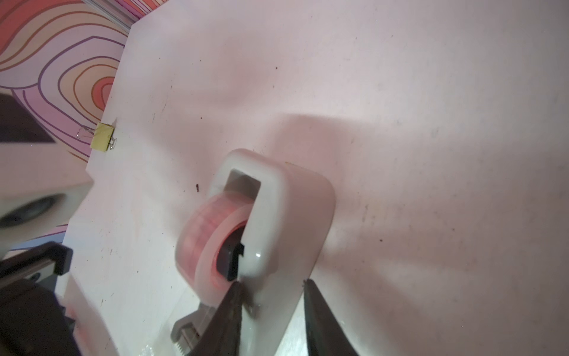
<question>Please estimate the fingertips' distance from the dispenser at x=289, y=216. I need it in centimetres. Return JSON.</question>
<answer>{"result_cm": 3.6}</answer>
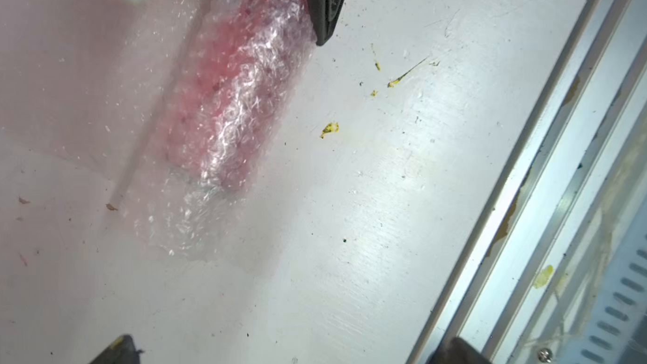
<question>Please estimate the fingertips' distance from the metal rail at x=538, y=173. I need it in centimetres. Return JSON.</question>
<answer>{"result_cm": 21.5}</answer>
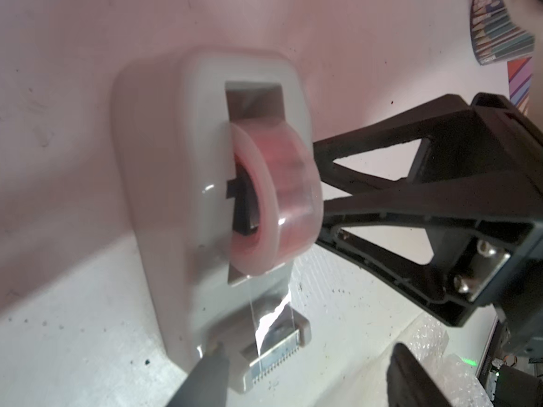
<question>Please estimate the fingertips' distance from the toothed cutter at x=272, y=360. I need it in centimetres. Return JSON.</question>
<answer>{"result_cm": 3.3}</answer>
